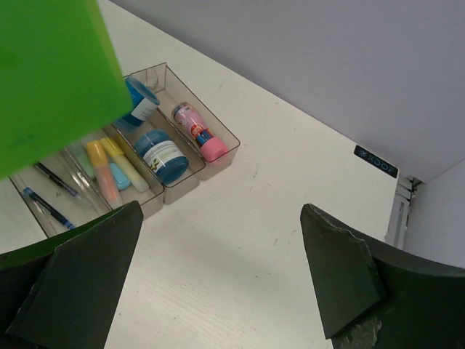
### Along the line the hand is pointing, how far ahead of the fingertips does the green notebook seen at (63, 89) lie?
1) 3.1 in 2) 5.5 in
2) 5.5 in

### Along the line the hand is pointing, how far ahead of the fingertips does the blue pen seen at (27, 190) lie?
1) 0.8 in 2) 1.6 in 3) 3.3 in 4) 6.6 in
4) 6.6 in

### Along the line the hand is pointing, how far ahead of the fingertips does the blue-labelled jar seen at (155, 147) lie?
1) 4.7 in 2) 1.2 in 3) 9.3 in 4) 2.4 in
3) 9.3 in

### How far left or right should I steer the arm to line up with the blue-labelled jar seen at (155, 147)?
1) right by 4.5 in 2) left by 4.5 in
2) left by 4.5 in

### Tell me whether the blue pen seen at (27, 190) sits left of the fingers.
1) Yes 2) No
1) Yes

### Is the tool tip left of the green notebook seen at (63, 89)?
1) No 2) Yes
1) No

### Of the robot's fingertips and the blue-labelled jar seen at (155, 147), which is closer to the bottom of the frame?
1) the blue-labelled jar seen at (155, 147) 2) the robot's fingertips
2) the robot's fingertips

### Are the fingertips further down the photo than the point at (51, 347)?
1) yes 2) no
2) no

